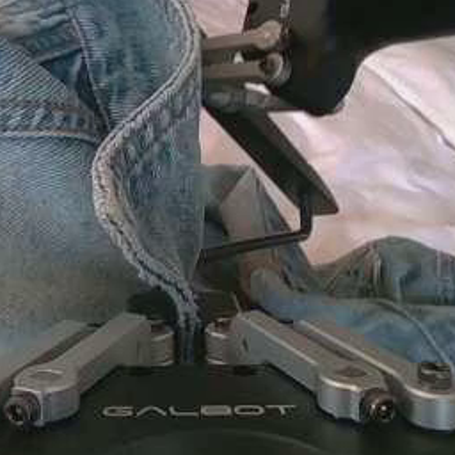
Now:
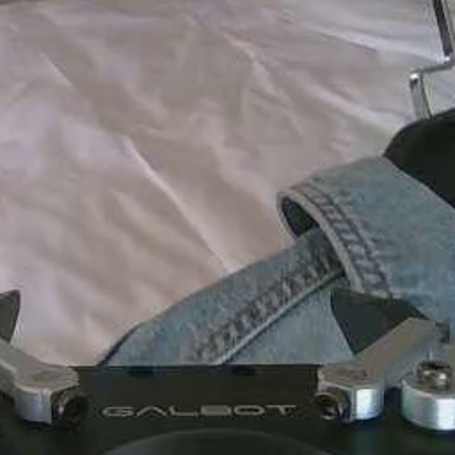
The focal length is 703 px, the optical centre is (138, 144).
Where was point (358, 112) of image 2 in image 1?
hidden
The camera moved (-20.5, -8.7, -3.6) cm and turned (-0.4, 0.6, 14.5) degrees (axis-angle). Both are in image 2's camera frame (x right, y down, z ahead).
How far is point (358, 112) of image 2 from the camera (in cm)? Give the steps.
In image 1: hidden, so can't triangulate
Depth by eye: about 100.7 cm
